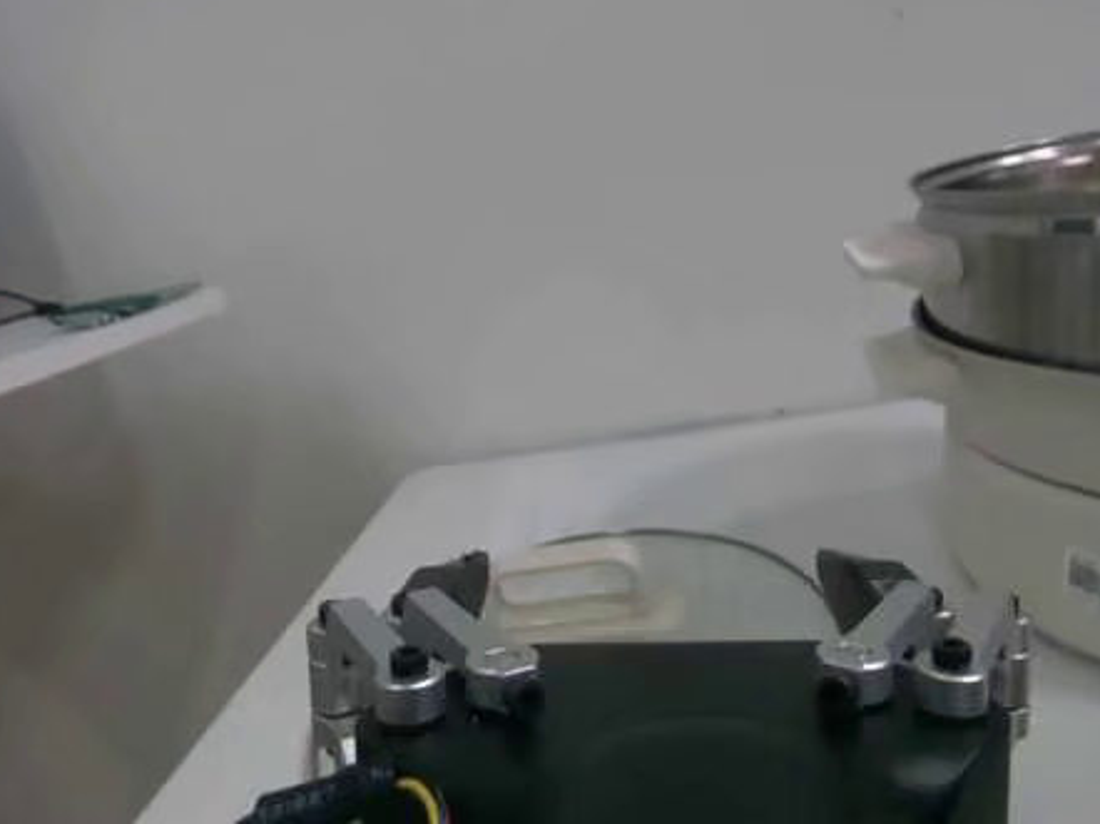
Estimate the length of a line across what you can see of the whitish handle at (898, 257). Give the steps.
True size: about 5.3 cm
Endpoints: (847, 257), (959, 257)
Size in pixels = 959 - 847 = 112 px
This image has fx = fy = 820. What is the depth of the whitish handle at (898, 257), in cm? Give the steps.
Distance = focal length * true size / size in pixels = 820 * 5.3 / 112 = 38.8 cm
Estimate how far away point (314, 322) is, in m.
0.77
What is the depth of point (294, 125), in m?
0.72
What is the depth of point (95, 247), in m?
0.77
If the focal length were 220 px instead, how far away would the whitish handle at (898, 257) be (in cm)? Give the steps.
Distance = focal length * true size / size in pixels = 220 * 5.3 / 112 = 10.4 cm
